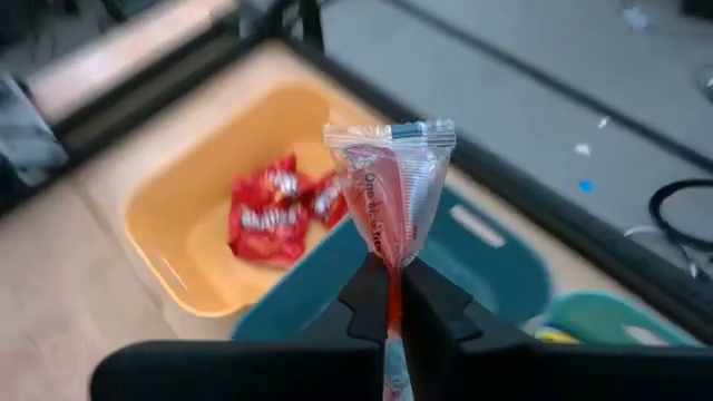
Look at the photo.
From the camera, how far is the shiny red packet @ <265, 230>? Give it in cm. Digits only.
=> 34.2
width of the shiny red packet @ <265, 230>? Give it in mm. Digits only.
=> 74
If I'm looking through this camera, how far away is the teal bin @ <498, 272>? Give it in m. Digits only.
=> 0.289
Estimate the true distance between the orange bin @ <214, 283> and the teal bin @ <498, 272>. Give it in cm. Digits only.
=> 25.0
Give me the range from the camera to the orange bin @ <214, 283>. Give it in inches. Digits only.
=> 13.1
